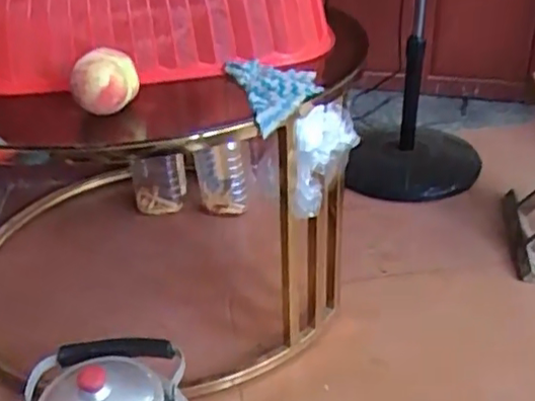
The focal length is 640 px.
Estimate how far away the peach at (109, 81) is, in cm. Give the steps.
Edges: (69, 81), (139, 81)
Physical span ≈ 8.9 cm
Span in the image = 139 - 69 = 70 px
Distance from the camera = focal length · physical span / span in the image = 640 · 8.9 / 70 = 81.4 cm
